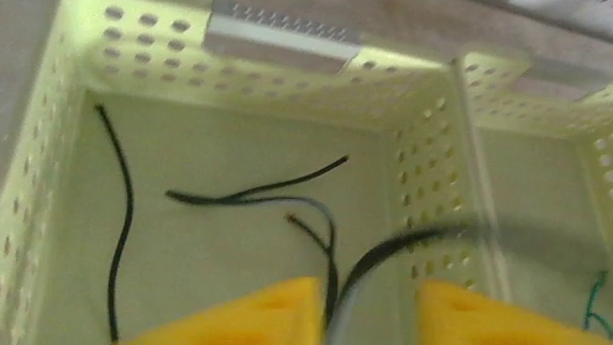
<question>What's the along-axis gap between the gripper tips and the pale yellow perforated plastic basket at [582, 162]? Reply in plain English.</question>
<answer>Only counting the approach direction, the pale yellow perforated plastic basket at [582, 162] is forward of the fingertip plane by 30.7 cm.</answer>
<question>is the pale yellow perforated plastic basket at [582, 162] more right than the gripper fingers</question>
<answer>yes</answer>
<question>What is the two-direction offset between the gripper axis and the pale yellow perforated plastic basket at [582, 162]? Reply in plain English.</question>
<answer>The in-plane displacement from the gripper axis to the pale yellow perforated plastic basket at [582, 162] amounts to 19.2 cm to the right and 14.7 cm down.</answer>
